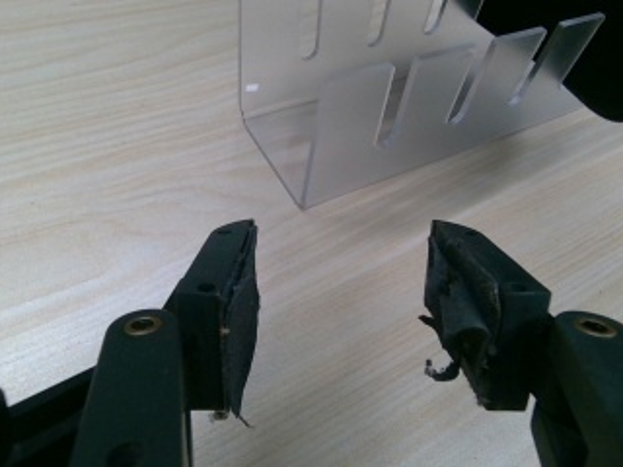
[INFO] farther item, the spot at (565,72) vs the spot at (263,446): The spot at (565,72)
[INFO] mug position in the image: Not found
